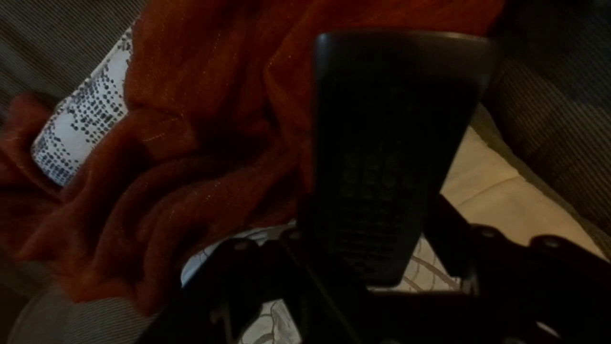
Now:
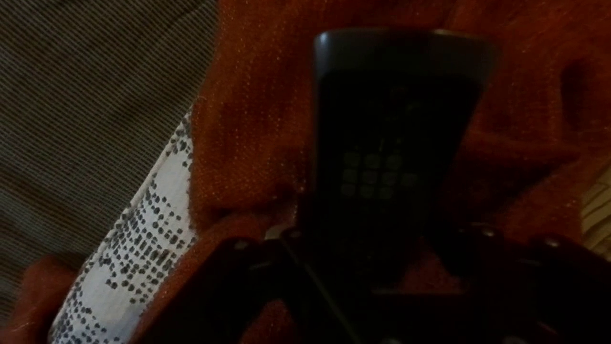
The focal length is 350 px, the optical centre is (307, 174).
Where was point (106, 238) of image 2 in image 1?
[72, 94]
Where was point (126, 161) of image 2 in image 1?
[93, 33]
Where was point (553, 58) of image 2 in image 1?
hidden
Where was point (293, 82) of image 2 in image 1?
[192, 35]
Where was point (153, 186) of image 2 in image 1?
[106, 69]
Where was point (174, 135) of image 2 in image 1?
[125, 35]
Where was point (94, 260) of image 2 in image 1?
[64, 107]
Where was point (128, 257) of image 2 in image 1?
[86, 112]
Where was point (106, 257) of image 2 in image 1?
[71, 108]
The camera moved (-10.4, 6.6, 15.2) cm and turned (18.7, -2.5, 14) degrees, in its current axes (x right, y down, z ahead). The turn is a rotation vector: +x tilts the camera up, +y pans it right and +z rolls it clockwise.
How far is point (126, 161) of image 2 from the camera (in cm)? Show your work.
Match in image 1: (93, 33)
Lens distortion: small
Without the rotation = (93, 33) rotated by (-18.7, 2.5, -14) degrees = (111, 204)
Shift in y = 204 - 161 = 43 px
Pixels from centre = 204 - 174 = 30 px
Depth = (focal length · move down - pixels from centre · move ahead) / shift = (350 · 6.6 - 30 · 15.2) / 43 = (2310 - 456) / 43 = 1854 / 43 = 43.1 cm
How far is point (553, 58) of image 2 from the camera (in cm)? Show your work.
Match in image 1: hidden, so can't triangulate
Depth by eye ≈ 18.8 cm
